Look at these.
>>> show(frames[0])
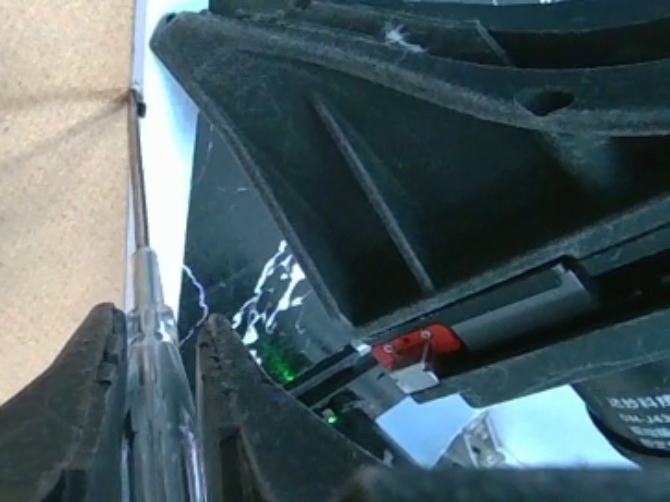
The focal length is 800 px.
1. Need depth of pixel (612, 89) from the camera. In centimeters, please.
14.7cm
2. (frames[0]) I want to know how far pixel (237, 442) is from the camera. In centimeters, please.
8.5cm
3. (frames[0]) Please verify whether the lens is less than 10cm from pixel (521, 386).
Nope
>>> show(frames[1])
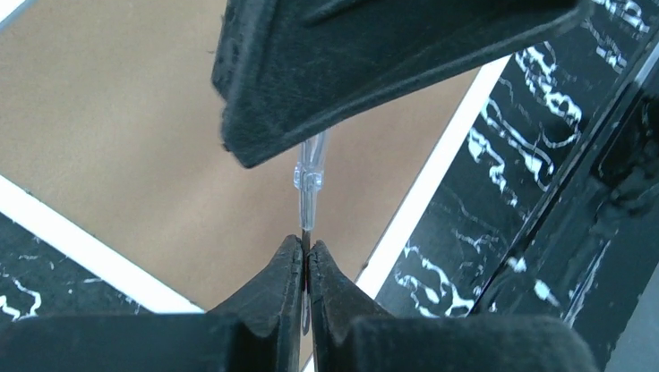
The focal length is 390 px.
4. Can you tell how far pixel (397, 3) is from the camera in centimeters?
8.4cm
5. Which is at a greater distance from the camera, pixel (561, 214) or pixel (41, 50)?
Pixel (561, 214)
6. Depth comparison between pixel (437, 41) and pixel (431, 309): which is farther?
Pixel (431, 309)
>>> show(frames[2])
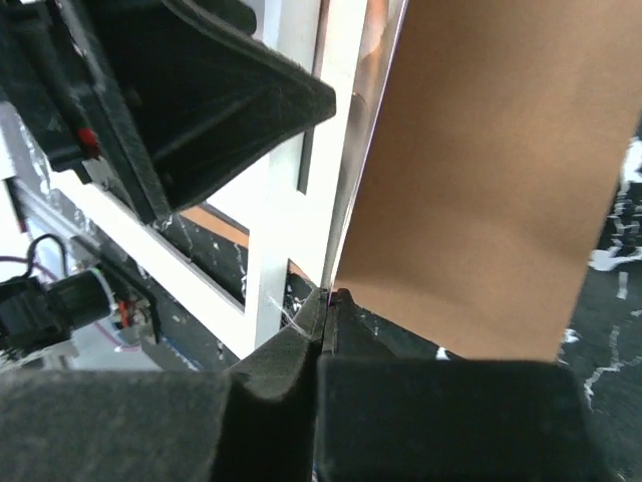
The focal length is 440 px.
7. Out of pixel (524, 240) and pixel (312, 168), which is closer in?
Pixel (524, 240)
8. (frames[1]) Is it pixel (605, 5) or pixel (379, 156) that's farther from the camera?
Pixel (605, 5)
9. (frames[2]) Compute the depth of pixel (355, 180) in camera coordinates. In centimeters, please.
23.1cm
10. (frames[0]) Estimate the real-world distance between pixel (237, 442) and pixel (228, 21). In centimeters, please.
10.7cm
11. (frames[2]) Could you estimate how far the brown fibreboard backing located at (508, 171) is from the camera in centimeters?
17.4cm
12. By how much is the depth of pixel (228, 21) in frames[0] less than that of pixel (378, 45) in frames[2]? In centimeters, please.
3.0cm
